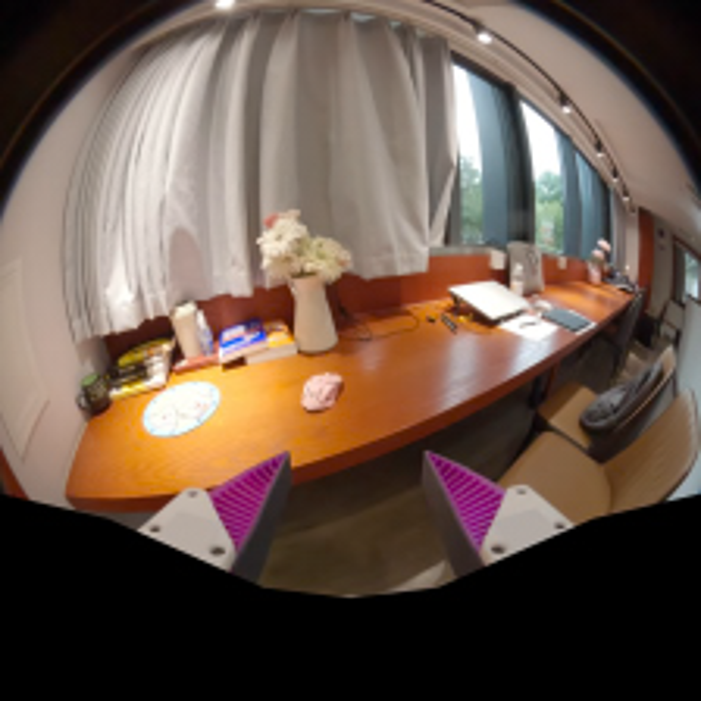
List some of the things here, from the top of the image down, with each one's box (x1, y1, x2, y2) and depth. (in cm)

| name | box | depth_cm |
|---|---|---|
| white flower bouquet | [257, 210, 350, 285] | 59.4 |
| white vase | [291, 275, 338, 354] | 74.7 |
| silver laptop | [448, 282, 529, 322] | 96.8 |
| white bottle | [197, 310, 213, 357] | 70.2 |
| white paper sheet | [501, 316, 557, 341] | 87.6 |
| blue book | [219, 319, 266, 363] | 75.1 |
| pink cloth | [300, 372, 344, 410] | 54.4 |
| round white placemat | [144, 382, 219, 438] | 55.8 |

